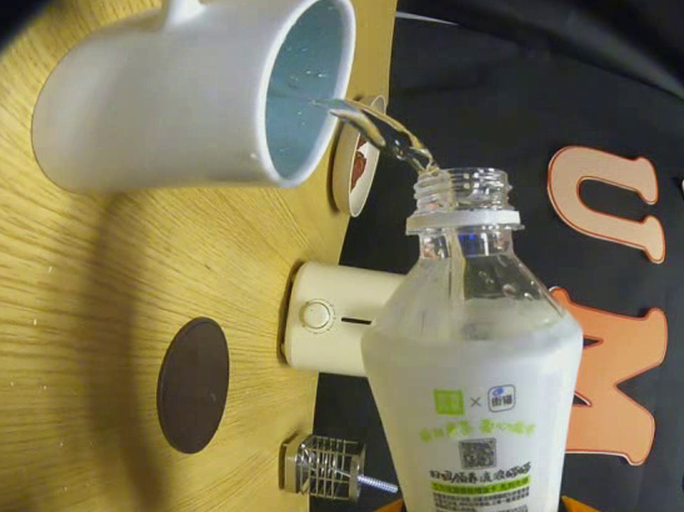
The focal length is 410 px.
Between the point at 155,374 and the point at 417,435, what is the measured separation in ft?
0.466

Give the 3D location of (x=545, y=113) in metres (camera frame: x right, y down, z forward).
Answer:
(0.432, -0.409, 0.828)

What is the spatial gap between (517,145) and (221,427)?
80.9 centimetres

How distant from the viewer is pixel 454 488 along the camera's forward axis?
0.269ft

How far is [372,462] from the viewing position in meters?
0.596

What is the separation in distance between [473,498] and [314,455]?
1.216 feet

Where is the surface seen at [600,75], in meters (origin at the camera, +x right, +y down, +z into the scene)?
(0.628, -0.623, 0.874)

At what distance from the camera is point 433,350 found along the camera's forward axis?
0.082 meters

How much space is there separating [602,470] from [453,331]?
75.7 centimetres

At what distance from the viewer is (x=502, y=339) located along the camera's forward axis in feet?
0.258

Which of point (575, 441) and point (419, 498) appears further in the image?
point (575, 441)

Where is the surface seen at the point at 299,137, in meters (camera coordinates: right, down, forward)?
(-0.015, -0.042, 0.123)

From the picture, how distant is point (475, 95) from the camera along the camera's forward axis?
849 millimetres

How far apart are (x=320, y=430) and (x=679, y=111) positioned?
4.425 ft

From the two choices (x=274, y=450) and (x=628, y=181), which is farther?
(x=628, y=181)

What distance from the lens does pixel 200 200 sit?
200 millimetres

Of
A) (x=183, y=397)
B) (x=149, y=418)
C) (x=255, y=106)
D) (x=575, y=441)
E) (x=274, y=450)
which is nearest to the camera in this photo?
(x=255, y=106)

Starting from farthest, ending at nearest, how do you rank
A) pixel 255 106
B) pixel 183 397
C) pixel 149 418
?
pixel 183 397 > pixel 149 418 > pixel 255 106

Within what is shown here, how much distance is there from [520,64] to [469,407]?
1.074 metres

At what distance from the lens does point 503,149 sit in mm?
792

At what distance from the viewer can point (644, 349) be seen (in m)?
0.612

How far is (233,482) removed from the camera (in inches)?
10.24

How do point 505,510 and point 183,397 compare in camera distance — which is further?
point 183,397
